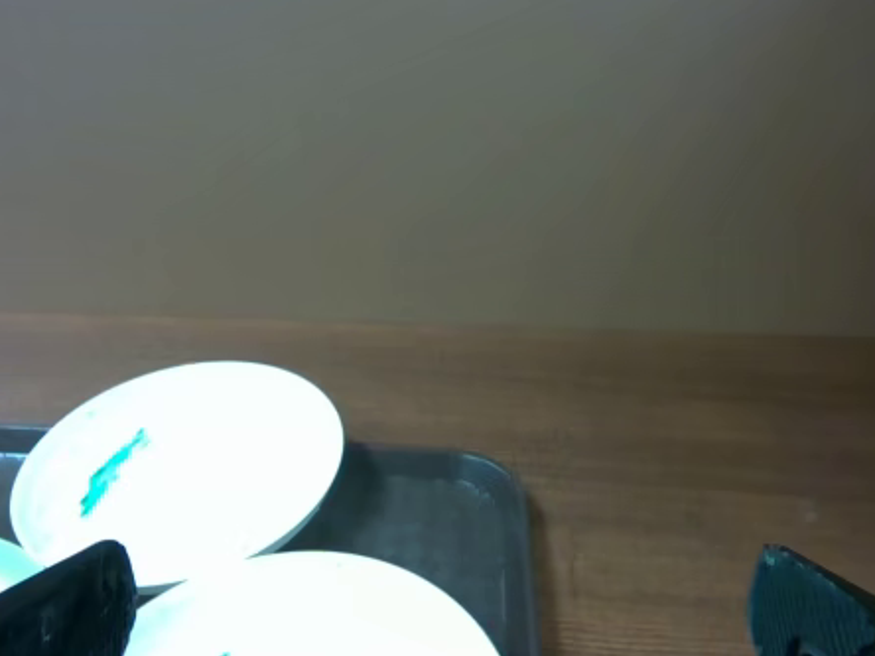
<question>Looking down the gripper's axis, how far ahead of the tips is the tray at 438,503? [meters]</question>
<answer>approx. 0.239 meters</answer>
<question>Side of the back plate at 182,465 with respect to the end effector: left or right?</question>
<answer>left</answer>
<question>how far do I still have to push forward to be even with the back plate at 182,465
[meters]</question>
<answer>approx. 0.263 meters</answer>
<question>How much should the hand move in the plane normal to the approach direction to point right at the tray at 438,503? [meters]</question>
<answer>0.004 meters to the left, 0.180 meters down</answer>
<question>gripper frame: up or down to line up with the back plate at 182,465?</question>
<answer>down</answer>
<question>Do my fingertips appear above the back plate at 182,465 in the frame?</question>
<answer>no</answer>
